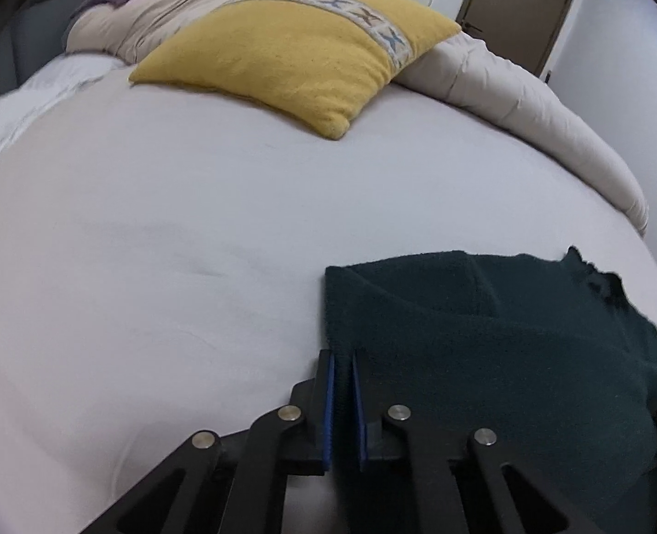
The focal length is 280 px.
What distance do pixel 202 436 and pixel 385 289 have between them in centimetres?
10.6

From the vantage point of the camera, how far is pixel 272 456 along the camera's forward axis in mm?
59

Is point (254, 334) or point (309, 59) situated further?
point (309, 59)

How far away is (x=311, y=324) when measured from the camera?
0.417 ft

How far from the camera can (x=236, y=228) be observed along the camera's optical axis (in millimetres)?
156

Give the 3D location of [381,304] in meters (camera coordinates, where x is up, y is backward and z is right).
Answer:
(-0.018, -0.133, 0.025)

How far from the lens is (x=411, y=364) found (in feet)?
0.38

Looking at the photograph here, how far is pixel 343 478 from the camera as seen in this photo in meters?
0.09

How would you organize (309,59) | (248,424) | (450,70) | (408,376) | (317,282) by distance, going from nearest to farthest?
(248,424)
(408,376)
(317,282)
(309,59)
(450,70)

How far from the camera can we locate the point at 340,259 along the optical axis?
0.16 metres

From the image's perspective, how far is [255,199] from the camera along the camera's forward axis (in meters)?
0.18

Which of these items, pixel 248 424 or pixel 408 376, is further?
pixel 408 376

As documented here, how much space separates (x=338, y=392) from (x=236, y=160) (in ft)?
0.59

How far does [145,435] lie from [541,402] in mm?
192

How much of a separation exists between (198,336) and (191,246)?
5.4cm

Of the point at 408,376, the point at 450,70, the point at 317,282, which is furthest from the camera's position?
the point at 450,70

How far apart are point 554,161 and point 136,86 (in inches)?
33.09

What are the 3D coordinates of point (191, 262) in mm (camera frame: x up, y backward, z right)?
(3, -136, -71)

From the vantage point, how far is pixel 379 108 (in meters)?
0.34

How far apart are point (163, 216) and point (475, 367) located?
0.638 ft

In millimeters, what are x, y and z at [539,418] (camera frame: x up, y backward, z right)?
(-78, -103, 112)

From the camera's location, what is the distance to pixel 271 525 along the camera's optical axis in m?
0.04

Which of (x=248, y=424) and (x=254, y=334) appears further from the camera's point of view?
(x=254, y=334)
